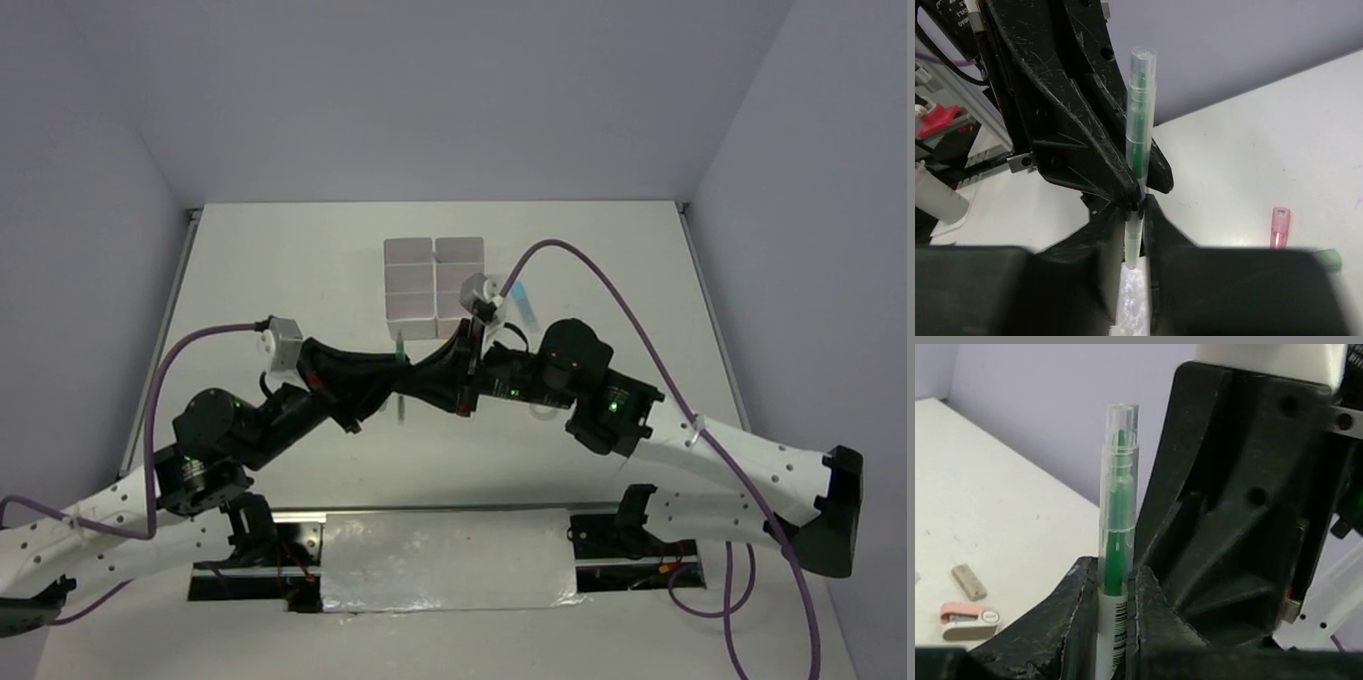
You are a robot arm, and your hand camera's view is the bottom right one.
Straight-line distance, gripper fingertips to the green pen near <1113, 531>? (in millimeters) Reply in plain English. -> The green pen near <1113, 531> sits 27 mm from the gripper's fingertips.
